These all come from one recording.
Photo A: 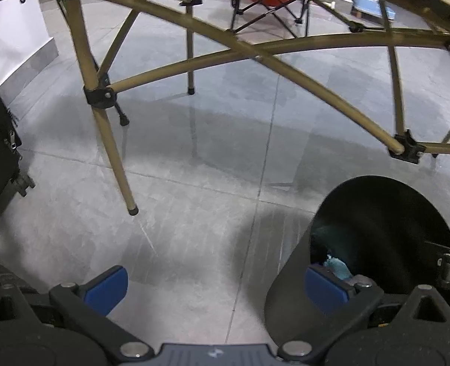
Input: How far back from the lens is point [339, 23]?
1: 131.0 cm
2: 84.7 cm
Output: 1
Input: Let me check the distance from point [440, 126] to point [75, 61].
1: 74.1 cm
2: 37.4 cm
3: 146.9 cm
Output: 3
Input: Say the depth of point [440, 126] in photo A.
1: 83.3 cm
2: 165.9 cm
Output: 1
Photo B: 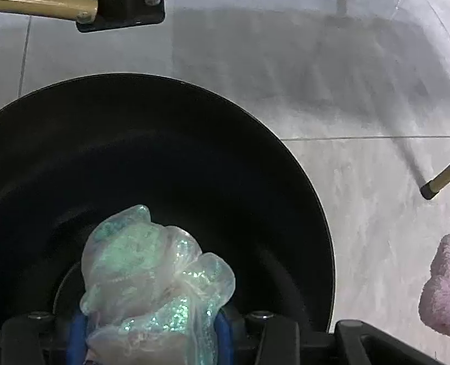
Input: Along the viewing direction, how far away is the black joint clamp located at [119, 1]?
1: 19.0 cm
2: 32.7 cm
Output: 1
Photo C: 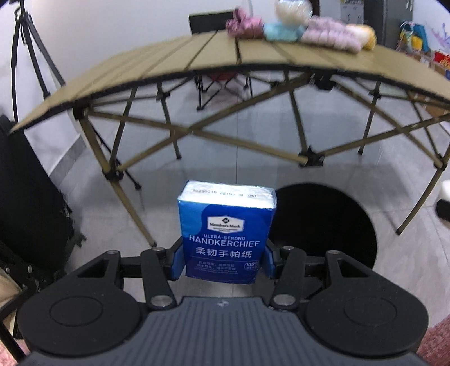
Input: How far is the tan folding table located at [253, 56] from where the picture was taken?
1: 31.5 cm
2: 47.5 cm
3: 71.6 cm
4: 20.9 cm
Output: 4
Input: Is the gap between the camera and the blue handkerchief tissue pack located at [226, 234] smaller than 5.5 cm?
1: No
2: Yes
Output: 1
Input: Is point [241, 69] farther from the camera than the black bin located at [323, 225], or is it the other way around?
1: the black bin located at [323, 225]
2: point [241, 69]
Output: 1
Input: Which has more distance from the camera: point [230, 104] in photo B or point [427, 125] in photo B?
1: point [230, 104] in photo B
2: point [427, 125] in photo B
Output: 2
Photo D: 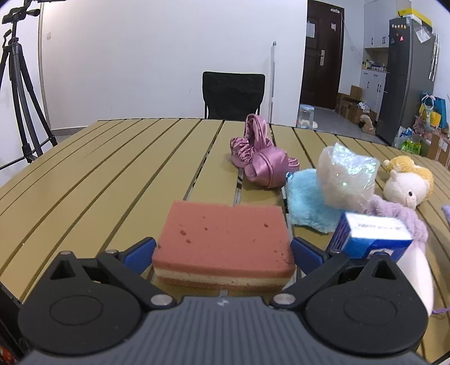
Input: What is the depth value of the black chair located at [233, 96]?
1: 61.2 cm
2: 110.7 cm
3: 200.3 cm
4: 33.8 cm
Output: 2
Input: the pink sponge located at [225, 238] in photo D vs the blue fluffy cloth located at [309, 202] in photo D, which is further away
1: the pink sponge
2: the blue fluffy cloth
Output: 2
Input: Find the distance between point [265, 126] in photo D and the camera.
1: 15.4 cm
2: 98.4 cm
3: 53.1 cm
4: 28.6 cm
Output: 4
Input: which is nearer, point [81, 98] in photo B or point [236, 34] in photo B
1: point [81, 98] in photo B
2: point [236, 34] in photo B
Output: 1
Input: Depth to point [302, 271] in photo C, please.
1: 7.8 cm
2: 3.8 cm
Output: 1
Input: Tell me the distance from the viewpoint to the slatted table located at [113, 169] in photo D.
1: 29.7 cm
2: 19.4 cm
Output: 1
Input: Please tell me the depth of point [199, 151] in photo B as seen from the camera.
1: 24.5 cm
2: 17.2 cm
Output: 1
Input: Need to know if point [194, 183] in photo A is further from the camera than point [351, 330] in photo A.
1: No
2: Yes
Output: 2
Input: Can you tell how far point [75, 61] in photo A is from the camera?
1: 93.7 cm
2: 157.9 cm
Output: 1
